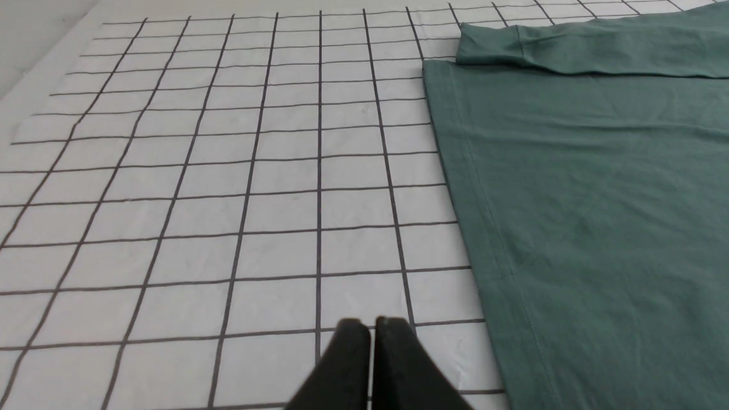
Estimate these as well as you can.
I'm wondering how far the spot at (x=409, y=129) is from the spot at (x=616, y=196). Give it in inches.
6.0 in
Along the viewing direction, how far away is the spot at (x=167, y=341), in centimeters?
27.8 cm
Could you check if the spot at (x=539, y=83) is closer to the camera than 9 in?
no
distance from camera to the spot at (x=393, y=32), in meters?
0.582 m
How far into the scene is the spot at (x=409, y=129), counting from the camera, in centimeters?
43.1 cm
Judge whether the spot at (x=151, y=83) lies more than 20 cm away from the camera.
yes
